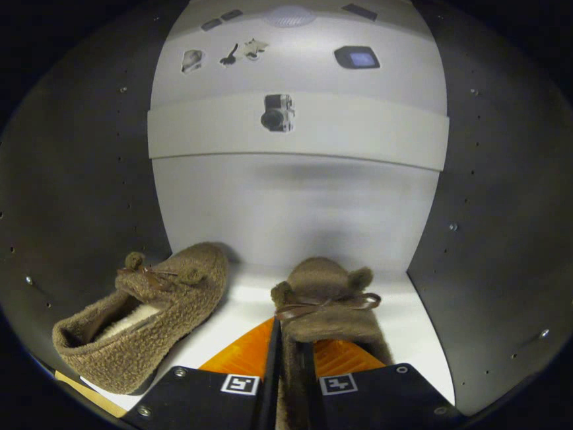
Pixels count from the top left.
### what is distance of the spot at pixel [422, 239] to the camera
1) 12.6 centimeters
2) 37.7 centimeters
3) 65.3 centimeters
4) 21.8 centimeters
4)

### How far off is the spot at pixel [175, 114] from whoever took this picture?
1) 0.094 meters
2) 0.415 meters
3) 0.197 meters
3)

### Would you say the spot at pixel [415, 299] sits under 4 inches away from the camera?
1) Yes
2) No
2)

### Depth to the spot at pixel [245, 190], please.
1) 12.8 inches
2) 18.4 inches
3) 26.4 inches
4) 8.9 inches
4)

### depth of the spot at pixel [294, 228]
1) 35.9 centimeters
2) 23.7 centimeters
2)

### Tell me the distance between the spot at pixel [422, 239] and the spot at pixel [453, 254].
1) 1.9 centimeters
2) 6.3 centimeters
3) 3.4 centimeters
2)

